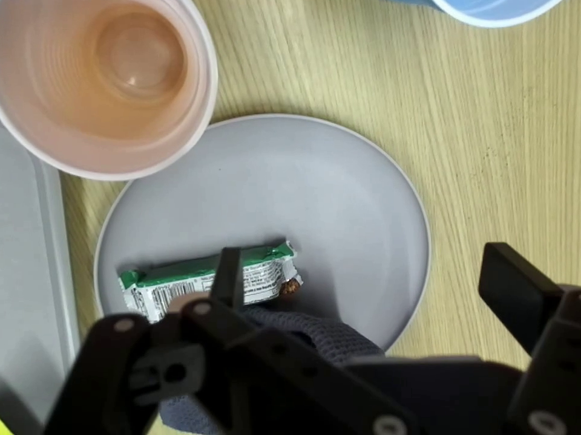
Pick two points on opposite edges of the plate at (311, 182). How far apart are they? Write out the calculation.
Actual size ≈ 24.7 cm
Edge pixels: (113, 203), (429, 243)
Size in pixels = √((429 − 113)² + (243 − 203)²) = 319 px
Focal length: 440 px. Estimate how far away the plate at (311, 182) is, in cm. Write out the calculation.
Distance = focal length × actual size ÷ size in pixels = 440 × 24.7 ÷ 319 = 34.1 cm
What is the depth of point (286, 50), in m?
0.30
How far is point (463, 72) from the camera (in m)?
0.33
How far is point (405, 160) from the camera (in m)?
0.35
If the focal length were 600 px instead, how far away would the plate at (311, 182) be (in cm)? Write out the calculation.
Distance = focal length × actual size ÷ size in pixels = 600 × 24.7 ÷ 319 = 46.5 cm
